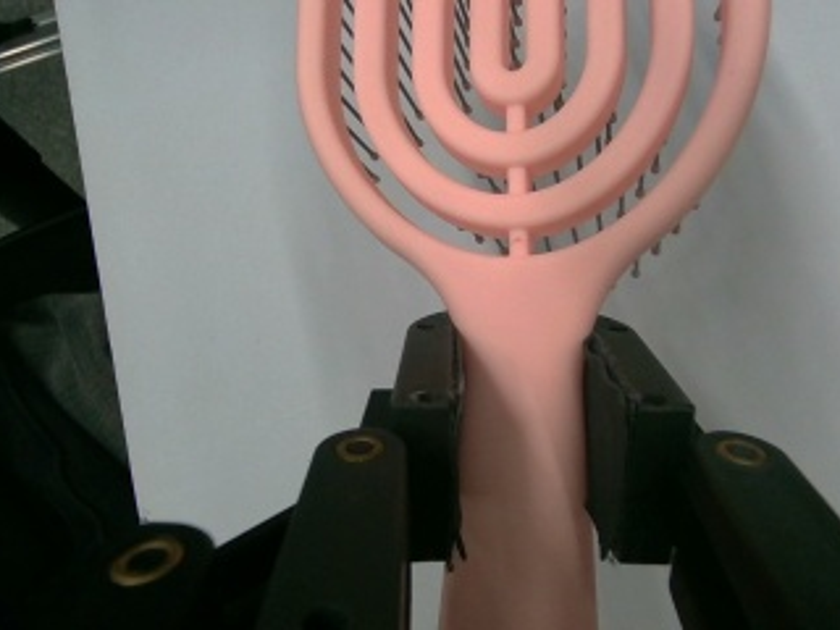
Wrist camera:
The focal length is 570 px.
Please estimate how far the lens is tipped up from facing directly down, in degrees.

16

